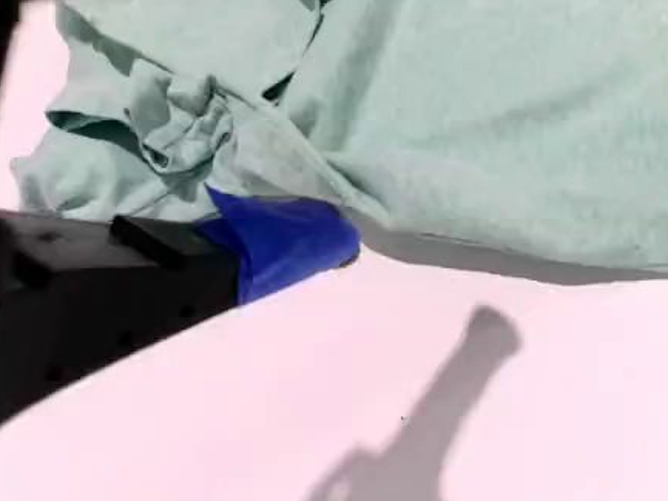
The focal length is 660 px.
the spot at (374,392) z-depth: 17.4 cm
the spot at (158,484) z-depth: 19.5 cm
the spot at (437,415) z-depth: 16.3 cm
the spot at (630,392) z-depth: 14.3 cm
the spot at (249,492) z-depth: 18.0 cm
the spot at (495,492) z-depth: 14.9 cm
